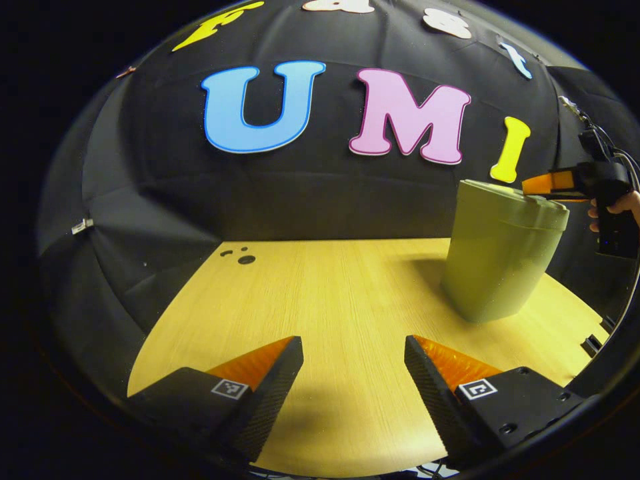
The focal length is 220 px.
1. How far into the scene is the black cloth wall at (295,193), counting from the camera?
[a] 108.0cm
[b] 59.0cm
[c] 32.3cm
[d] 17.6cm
b
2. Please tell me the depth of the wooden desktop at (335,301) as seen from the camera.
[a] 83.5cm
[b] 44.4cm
b
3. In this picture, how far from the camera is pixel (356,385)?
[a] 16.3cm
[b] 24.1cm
b
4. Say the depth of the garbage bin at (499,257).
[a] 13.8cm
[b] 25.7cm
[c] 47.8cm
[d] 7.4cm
b
